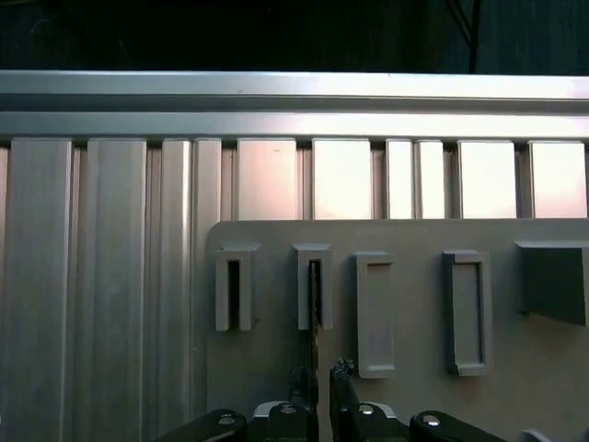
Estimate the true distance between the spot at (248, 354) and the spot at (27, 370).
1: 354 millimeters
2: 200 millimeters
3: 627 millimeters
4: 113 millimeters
4
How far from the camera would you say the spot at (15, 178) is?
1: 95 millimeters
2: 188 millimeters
2
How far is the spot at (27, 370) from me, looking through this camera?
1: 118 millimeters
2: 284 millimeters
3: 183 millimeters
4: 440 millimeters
3
